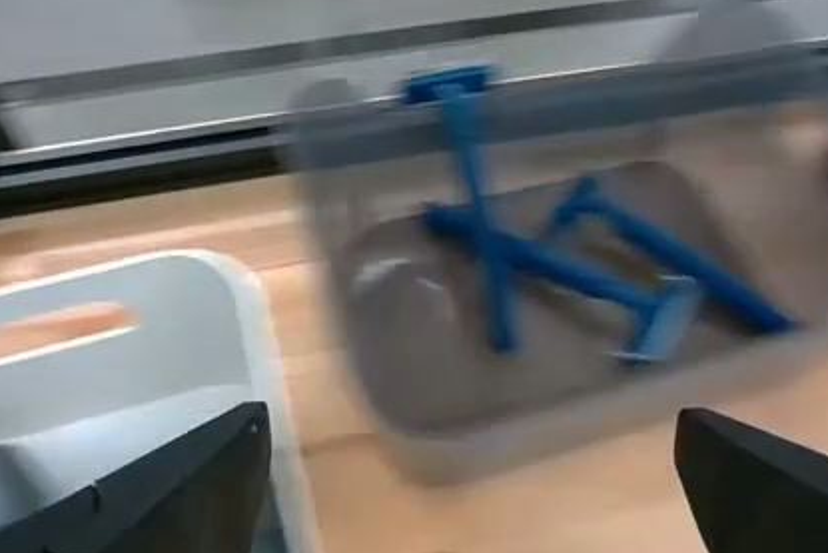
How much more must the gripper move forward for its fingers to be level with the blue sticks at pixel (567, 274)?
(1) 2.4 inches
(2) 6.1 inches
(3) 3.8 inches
(2)
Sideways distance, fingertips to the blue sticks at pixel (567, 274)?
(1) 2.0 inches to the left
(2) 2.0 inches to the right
(2)
